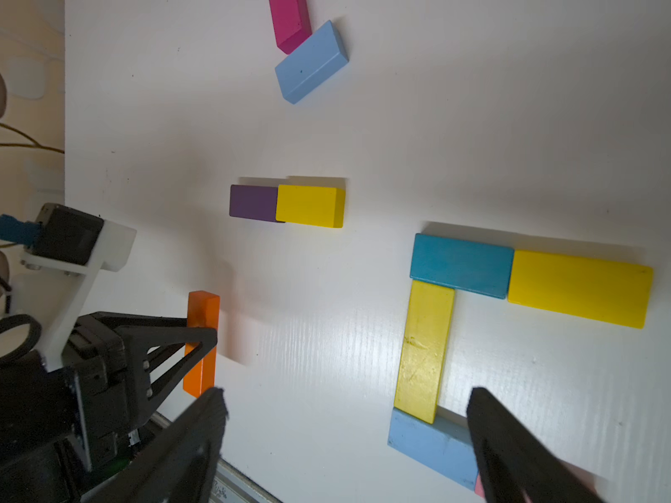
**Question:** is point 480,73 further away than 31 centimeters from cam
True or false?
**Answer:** false

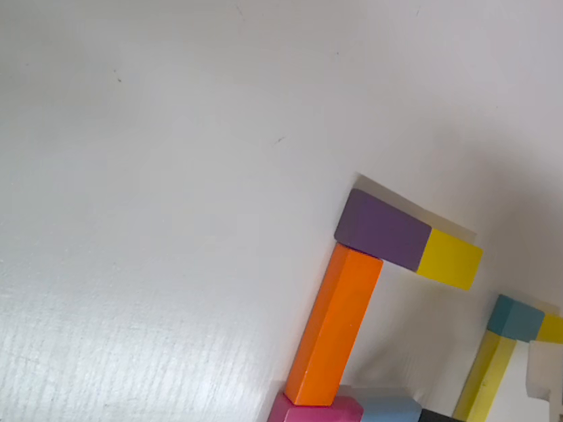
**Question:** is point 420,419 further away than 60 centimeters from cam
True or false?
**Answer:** false

